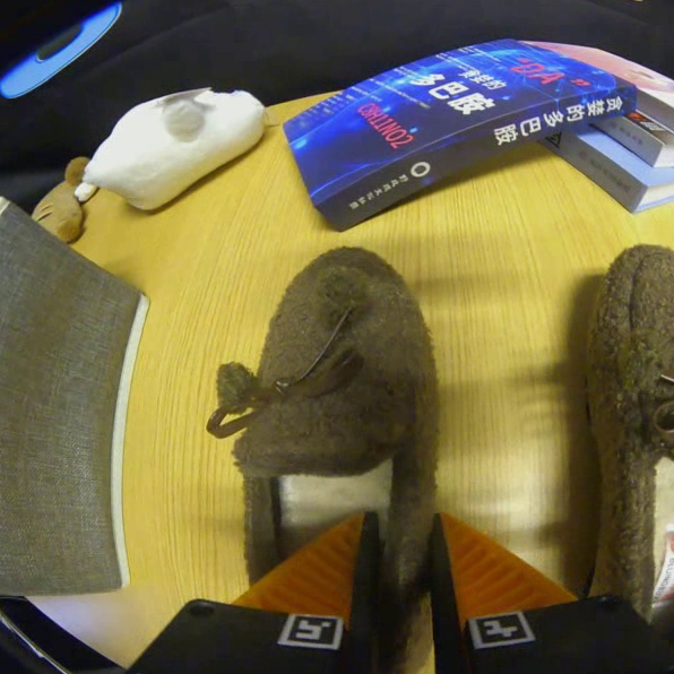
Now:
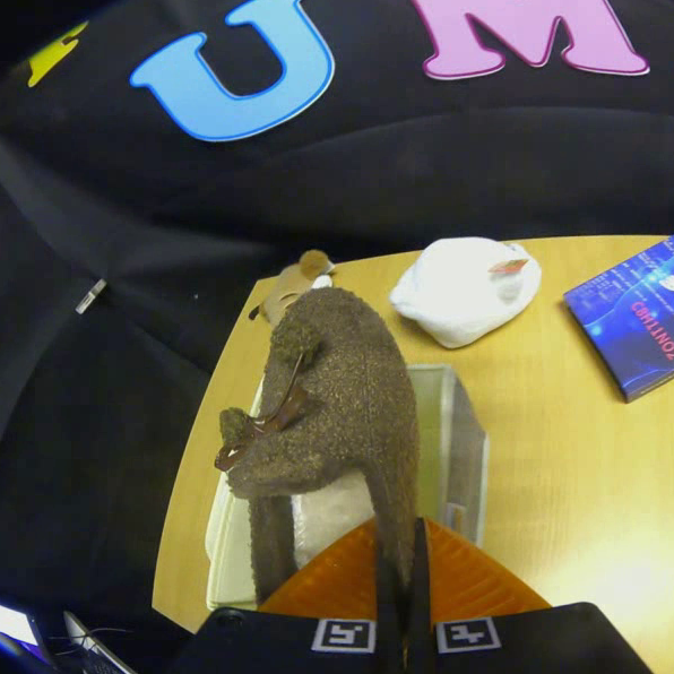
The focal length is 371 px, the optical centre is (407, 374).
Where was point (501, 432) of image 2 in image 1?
[162, 299]
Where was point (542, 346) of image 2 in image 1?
[247, 189]
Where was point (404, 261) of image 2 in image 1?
hidden
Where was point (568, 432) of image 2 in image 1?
[240, 284]
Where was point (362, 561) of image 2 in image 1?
on the gripper
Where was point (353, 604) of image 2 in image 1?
on the gripper
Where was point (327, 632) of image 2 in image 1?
on the gripper
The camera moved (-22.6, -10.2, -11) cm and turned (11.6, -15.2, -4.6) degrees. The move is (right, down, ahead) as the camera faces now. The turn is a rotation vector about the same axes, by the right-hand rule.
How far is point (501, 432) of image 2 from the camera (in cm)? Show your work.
Same point in image 1: (162, 299)
Lens distortion: too large to triangulate
Depth ~ 41.0 cm
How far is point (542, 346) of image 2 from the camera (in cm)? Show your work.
Same point in image 1: (247, 189)
Lens distortion: too large to triangulate
Depth ~ 45.2 cm
